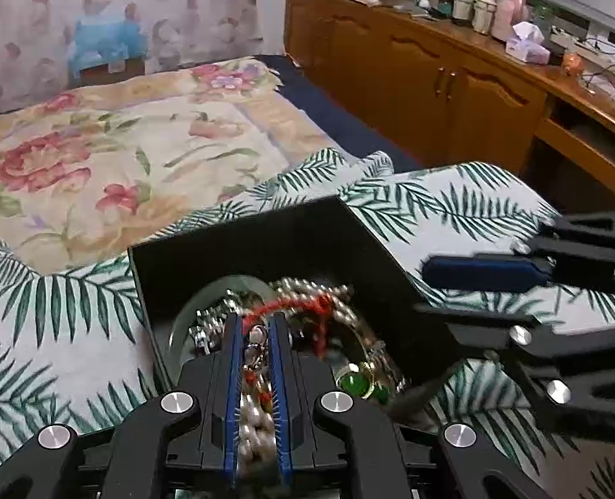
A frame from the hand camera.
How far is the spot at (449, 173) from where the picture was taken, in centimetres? That's 38.8 cm.
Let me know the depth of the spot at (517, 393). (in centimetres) Its depth is about 22.1 cm.
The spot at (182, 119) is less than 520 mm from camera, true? no
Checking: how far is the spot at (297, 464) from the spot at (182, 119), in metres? The distance is about 1.065 m.
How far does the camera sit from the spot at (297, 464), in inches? About 2.7 in.
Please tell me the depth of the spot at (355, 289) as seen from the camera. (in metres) Looks like 0.241 m.
